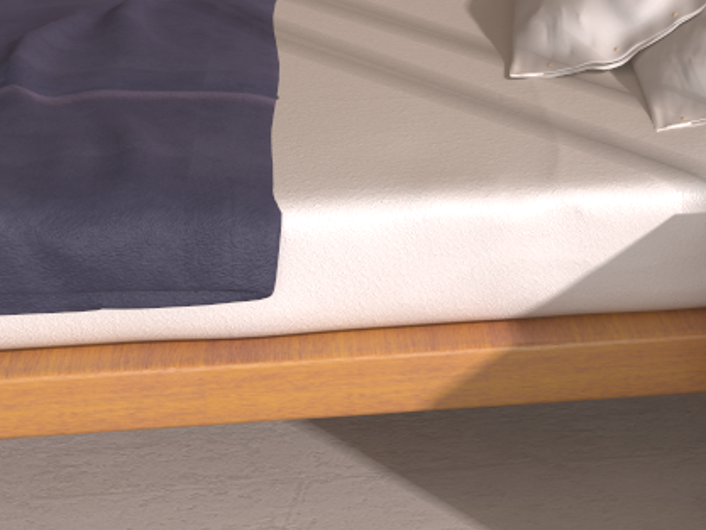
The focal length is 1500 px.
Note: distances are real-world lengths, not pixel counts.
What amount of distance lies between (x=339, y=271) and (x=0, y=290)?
22.3 inches

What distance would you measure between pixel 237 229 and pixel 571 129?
702mm

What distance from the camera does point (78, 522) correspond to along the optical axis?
276 centimetres

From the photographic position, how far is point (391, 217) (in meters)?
2.60

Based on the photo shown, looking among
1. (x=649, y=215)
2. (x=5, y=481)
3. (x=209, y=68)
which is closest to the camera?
(x=649, y=215)

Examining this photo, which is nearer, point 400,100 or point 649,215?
point 649,215

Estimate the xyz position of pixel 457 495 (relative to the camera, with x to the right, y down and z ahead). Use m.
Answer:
(0.19, 0.43, 2.76)

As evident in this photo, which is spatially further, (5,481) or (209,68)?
(209,68)

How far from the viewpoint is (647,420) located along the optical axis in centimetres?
296

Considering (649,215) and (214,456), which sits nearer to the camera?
(649,215)

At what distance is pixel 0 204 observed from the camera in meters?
2.57

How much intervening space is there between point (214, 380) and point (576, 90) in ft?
3.21

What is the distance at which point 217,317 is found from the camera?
8.73 ft

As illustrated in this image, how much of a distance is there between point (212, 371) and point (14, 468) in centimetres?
54

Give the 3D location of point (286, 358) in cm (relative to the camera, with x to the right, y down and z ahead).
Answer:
(-11, 16, 264)

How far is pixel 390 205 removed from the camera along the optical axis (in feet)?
8.53

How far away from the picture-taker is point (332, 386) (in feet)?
8.73

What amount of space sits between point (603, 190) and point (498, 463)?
0.59 m

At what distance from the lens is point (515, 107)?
297 centimetres

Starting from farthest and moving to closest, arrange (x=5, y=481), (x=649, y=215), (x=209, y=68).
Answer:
(x=209, y=68) → (x=5, y=481) → (x=649, y=215)

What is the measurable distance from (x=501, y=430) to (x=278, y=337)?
53 cm

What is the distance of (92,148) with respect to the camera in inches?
109

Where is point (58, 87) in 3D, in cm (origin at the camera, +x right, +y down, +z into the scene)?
(-59, -35, 310)
